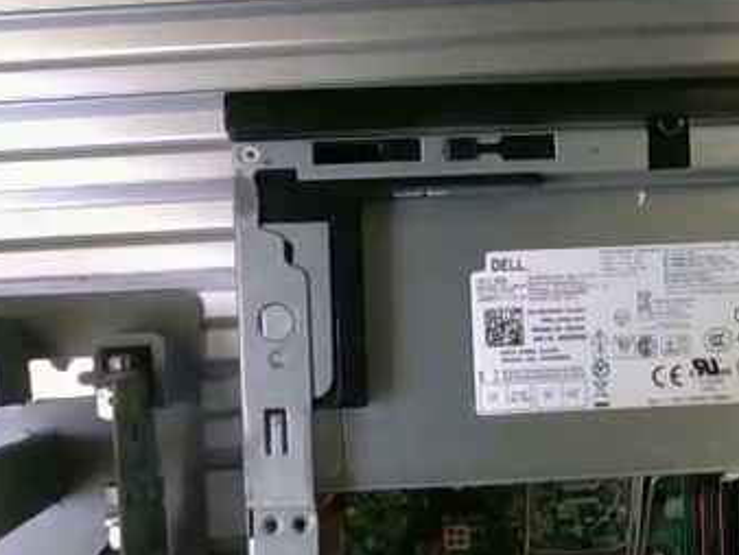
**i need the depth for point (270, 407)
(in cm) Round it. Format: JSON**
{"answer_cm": 21}

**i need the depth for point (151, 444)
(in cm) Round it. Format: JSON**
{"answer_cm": 33}

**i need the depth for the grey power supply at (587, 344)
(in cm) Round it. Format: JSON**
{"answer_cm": 23}

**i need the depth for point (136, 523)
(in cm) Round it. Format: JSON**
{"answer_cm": 30}

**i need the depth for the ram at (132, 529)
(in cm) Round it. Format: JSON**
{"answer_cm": 30}

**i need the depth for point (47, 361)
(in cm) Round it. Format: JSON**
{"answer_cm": 36}

